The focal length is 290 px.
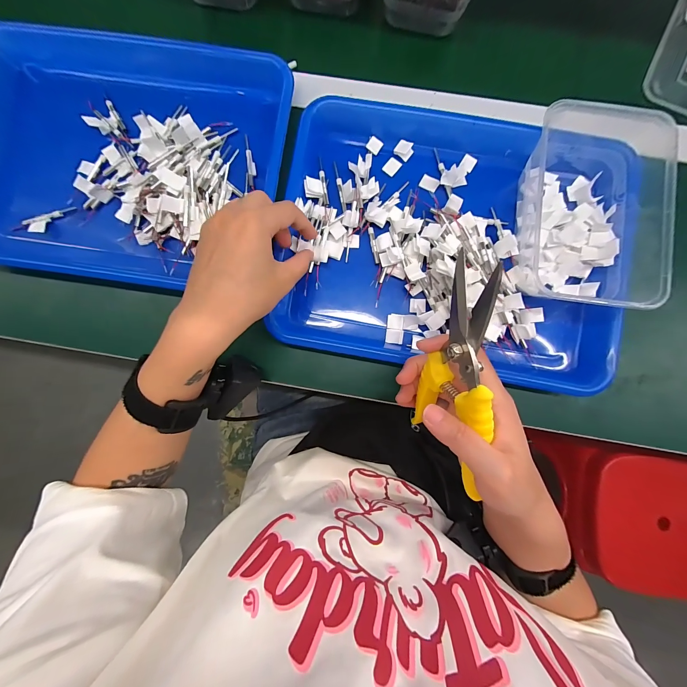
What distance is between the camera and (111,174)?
0.308 meters

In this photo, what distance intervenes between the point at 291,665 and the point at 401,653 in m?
0.063

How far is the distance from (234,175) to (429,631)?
1.339 ft

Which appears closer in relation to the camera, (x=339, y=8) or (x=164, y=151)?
(x=164, y=151)

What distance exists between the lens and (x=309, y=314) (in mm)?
294

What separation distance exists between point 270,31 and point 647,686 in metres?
0.722

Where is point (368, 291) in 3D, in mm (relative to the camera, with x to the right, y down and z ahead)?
(26, -54, 301)

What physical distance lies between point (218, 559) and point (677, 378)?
461 millimetres

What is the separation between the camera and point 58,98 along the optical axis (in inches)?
13.68

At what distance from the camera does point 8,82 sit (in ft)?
1.018

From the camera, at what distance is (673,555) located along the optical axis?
21.52 inches

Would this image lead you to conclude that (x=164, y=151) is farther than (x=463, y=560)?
Yes

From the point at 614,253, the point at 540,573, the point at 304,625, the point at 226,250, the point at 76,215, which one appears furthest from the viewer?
the point at 76,215

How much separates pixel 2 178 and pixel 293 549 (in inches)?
19.29

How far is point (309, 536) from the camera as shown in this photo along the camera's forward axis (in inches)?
8.43

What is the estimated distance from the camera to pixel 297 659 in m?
0.145

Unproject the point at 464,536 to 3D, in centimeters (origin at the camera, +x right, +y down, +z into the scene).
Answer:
(11.1, 17.7, 26.4)

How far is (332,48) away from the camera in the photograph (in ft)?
1.238

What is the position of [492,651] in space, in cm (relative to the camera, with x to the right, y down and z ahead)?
(8.4, 17.4, 16.3)

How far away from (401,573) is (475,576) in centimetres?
5.1

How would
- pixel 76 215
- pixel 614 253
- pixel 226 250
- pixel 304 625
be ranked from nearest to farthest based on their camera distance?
pixel 304 625, pixel 226 250, pixel 614 253, pixel 76 215

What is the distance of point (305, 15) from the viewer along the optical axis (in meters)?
0.352

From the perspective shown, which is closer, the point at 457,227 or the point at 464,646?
the point at 464,646
